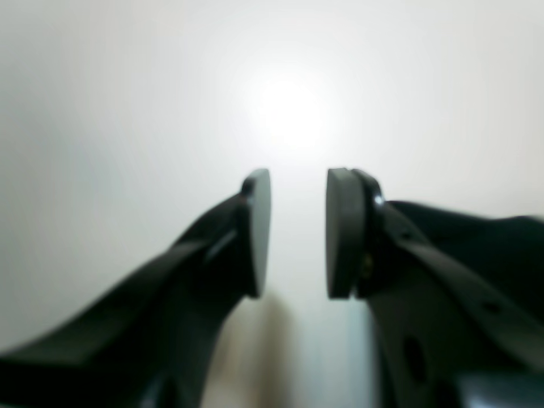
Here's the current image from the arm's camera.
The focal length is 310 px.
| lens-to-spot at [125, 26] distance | 0.216 meters |
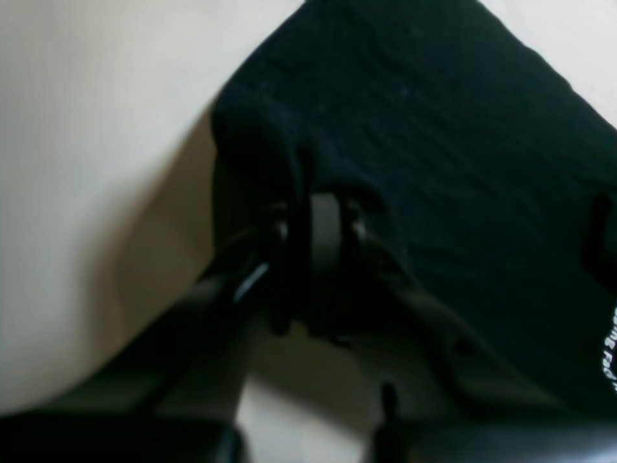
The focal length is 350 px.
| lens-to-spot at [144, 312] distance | 0.176 meters |
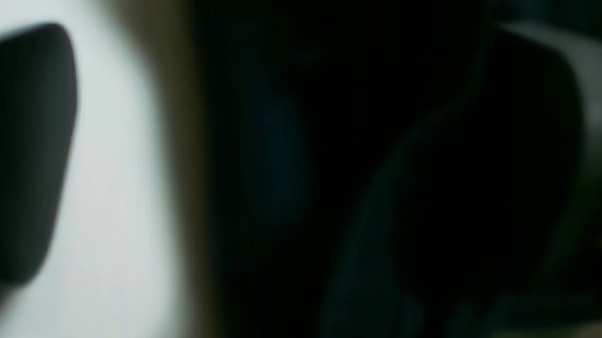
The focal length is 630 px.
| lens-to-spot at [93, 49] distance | 0.109 meters |
